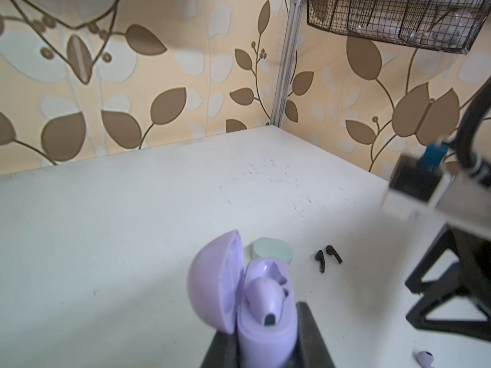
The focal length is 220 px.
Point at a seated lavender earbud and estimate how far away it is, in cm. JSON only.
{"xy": [266, 300], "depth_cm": 7.0}
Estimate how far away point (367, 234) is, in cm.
42.9
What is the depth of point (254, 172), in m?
0.541
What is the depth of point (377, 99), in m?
0.664
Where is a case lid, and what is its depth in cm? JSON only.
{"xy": [212, 286], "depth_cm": 7.3}
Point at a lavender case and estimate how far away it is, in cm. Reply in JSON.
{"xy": [267, 355], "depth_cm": 6.6}
